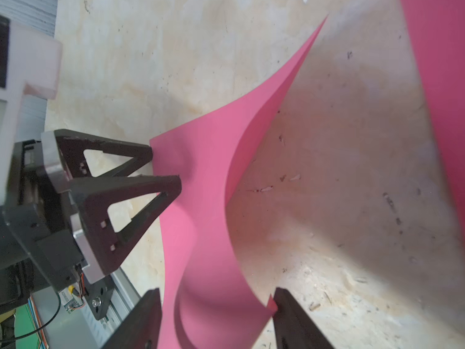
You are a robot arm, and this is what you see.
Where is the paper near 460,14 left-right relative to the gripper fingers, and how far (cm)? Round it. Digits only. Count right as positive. 10
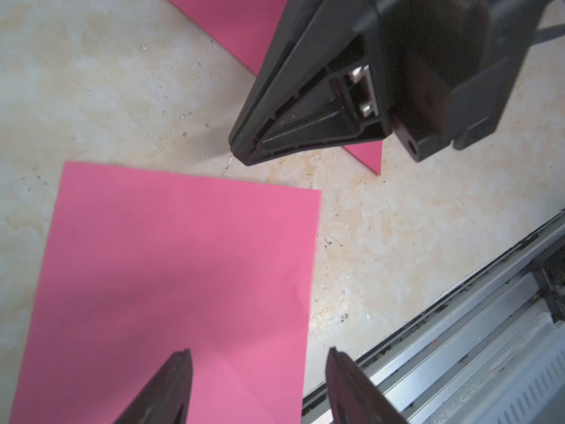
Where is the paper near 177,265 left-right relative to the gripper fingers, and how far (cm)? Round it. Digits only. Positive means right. -5
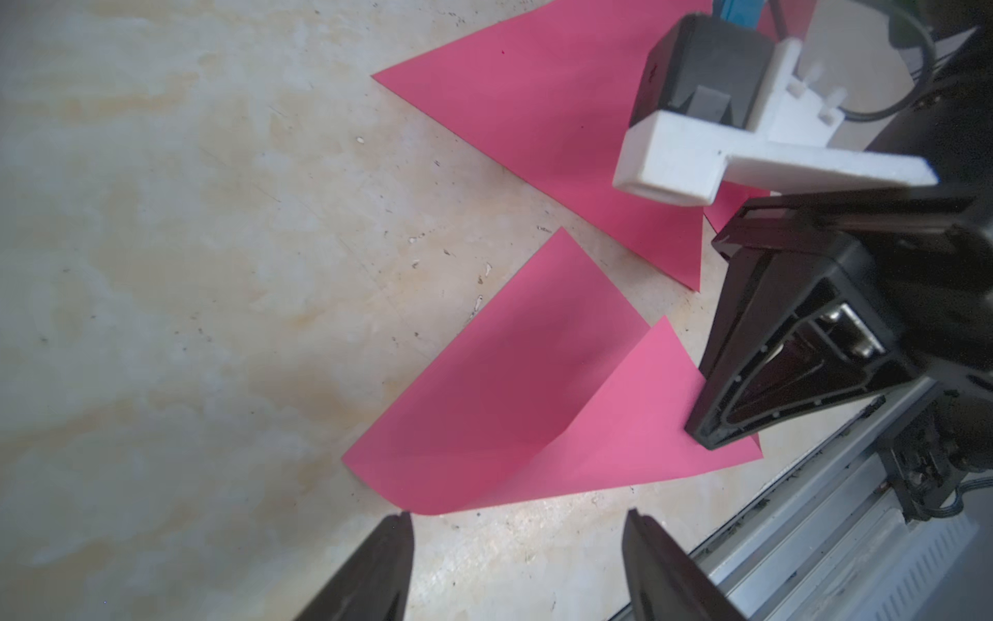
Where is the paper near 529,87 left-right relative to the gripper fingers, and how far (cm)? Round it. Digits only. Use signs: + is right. 2
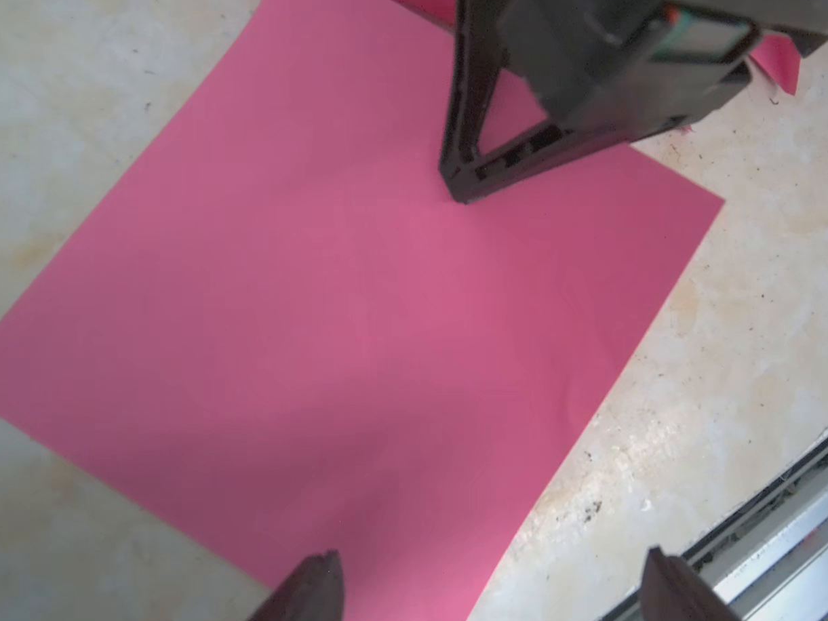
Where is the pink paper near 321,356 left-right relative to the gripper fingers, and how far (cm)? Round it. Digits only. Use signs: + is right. -6
